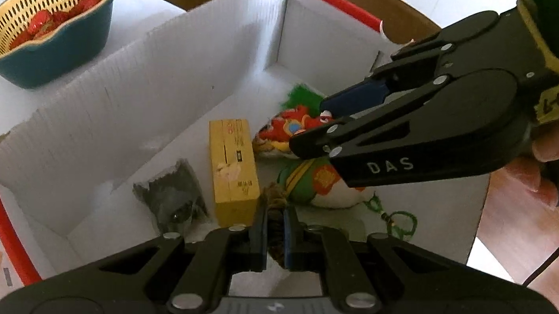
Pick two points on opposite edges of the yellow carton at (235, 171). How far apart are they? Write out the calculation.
Actual size ≈ 3.1 cm
Opposite edges: (212, 174), (256, 170)
Apparent size = √((256 - 212)² + (174 - 170)²) = 44 px
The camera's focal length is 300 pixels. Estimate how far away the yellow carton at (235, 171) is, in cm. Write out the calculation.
Distance from the camera = focal length · actual size / apparent size = 300 · 3.1 / 44 = 21.1 cm
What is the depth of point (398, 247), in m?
0.082
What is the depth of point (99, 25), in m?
0.256
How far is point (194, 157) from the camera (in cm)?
24.5
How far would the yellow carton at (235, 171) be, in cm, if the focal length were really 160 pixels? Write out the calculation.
Distance from the camera = focal length · actual size / apparent size = 160 · 3.1 / 44 = 11.3 cm
